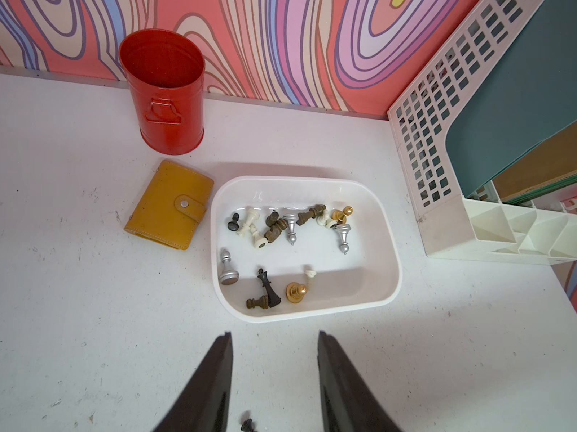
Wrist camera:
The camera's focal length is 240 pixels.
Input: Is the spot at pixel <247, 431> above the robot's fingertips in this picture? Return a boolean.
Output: False
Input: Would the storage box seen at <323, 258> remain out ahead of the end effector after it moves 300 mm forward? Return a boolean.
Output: False
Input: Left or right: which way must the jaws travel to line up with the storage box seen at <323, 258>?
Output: right
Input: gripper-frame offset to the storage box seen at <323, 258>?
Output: Right by 75 mm, down by 135 mm, forward by 235 mm
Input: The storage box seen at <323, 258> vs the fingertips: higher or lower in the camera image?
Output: Higher
